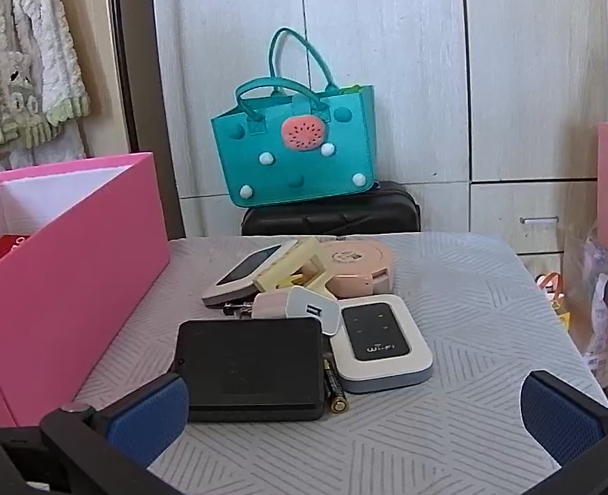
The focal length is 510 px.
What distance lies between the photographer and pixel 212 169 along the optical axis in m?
1.238

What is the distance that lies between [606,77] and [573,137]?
17.5 cm

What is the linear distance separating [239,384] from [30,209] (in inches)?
14.40

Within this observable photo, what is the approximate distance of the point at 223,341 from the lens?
30.3 centimetres

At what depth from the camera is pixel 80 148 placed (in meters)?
1.319

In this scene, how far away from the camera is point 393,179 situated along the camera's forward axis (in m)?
1.193

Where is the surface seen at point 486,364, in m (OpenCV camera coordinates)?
(0.114, 0.074, 0.307)

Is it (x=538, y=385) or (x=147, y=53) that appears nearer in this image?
(x=538, y=385)

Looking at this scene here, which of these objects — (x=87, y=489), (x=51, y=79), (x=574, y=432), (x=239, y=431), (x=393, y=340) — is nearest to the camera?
(x=87, y=489)

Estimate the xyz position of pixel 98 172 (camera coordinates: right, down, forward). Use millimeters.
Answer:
(-204, -74, 482)

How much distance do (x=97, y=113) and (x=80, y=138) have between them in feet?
0.274

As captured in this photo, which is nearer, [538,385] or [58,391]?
[538,385]

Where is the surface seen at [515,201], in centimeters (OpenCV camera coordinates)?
(50.7, -11.5, 117.6)

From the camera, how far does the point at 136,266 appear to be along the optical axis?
0.427 meters

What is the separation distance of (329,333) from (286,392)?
0.067 metres

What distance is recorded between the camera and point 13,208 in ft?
1.654

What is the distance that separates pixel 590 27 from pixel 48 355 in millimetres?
1217

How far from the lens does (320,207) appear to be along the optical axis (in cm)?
104.5

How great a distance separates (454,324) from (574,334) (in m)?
0.971

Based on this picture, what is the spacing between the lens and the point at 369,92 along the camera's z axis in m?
1.072

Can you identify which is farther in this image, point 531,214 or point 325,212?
point 531,214

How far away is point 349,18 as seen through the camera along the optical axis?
3.483 ft

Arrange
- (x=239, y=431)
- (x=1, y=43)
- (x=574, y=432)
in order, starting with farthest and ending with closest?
(x=1, y=43), (x=239, y=431), (x=574, y=432)
